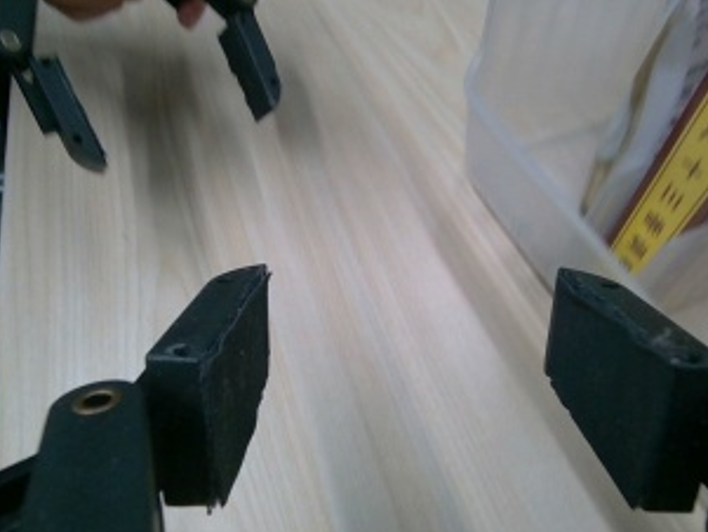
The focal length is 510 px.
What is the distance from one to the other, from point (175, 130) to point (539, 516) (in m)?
0.242

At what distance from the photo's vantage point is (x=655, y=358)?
6.9 centimetres

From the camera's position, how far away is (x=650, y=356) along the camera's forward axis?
0.230 feet

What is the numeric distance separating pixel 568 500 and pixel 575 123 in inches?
7.26

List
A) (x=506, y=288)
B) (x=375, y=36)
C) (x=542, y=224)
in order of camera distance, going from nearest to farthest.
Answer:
1. (x=542, y=224)
2. (x=506, y=288)
3. (x=375, y=36)

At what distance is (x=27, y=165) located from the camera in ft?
0.848

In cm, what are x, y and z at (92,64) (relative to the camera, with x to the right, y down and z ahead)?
(-15.8, -12.2, 31.0)

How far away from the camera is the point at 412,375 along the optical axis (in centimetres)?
18.6

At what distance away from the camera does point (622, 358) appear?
0.076m

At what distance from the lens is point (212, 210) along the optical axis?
23.7 centimetres

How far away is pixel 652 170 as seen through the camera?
0.150 m

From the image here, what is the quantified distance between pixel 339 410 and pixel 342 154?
0.429 feet

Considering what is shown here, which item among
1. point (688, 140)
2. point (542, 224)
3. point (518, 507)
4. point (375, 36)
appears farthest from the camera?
point (375, 36)

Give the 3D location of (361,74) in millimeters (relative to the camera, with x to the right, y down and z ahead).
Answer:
(4, -111, 294)

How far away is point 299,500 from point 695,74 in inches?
6.61

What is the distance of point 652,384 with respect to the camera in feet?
0.229

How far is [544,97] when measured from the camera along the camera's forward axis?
23.9 centimetres

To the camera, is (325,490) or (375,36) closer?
(325,490)

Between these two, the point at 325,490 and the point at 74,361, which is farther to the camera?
the point at 74,361

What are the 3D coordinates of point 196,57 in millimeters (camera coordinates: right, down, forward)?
(-96, -127, 311)

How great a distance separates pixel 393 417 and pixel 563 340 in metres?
0.096

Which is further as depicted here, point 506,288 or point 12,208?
point 12,208

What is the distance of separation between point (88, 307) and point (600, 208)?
0.647ft
